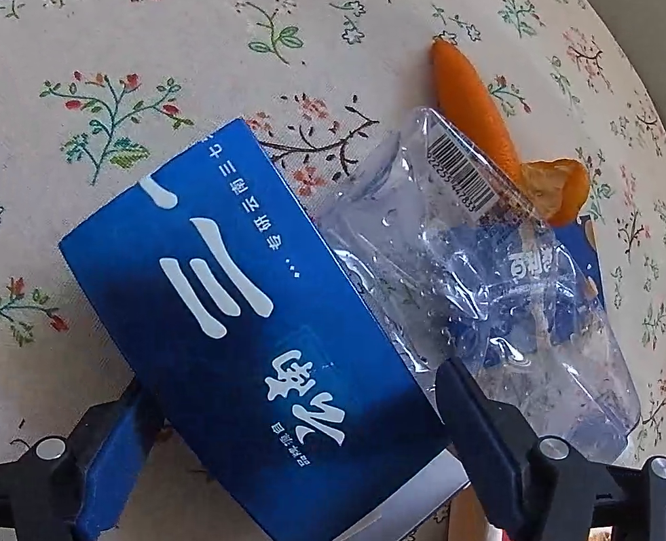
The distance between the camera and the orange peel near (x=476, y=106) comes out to fifteen centimetres.
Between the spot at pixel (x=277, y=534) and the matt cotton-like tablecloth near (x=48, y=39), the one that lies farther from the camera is the matt cotton-like tablecloth near (x=48, y=39).
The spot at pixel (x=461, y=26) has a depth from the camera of seventeen centimetres.
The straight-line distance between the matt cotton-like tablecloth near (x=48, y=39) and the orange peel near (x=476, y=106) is seventeen centimetres.
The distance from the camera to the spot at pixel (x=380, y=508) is ten centimetres.
